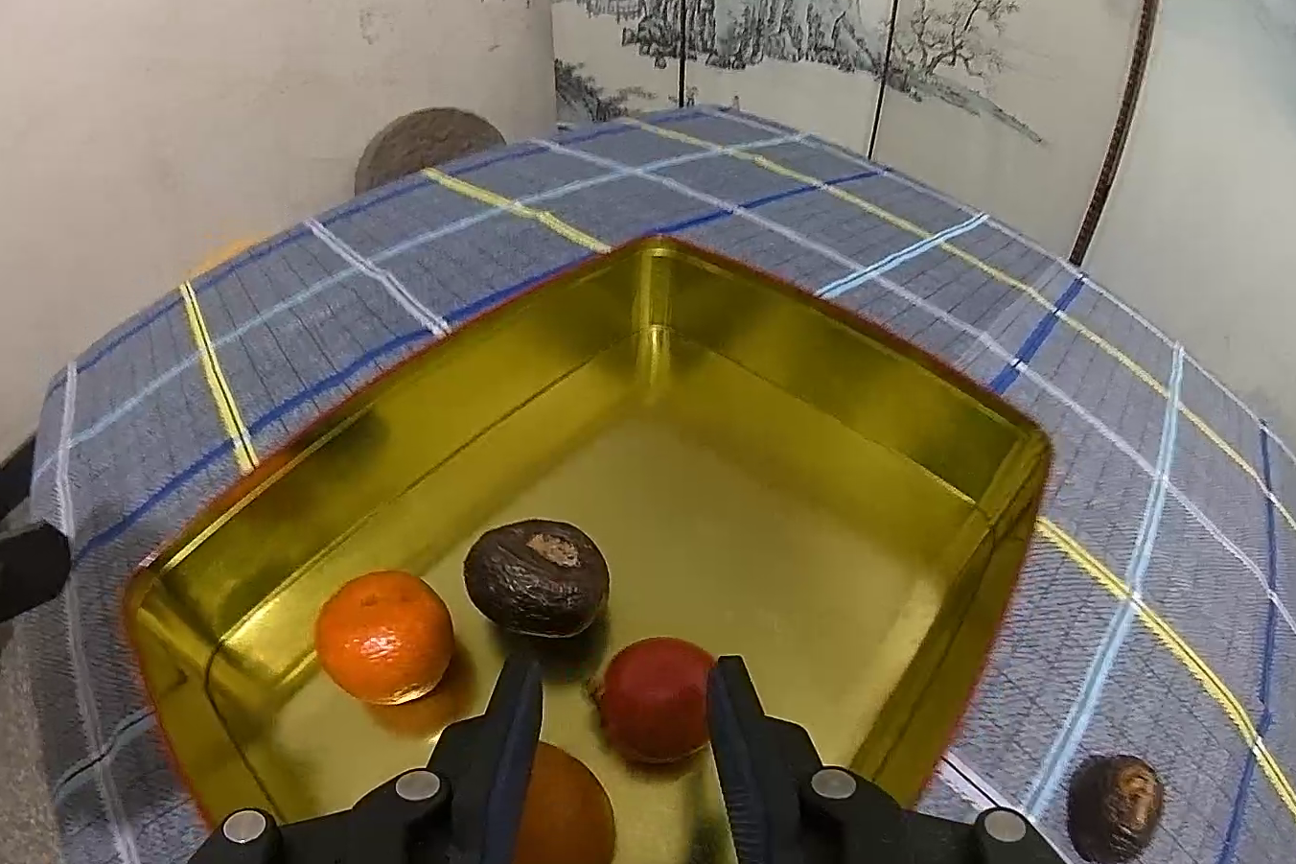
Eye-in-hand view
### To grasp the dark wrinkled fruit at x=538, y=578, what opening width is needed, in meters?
approximately 0.039m

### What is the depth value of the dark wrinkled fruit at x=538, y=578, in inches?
approximately 6.0in

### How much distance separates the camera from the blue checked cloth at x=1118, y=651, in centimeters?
approximately 15.8cm

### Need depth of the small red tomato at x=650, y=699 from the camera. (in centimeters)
approximately 13.2cm

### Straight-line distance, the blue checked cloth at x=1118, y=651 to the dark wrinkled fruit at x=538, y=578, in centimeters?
approximately 21.1cm

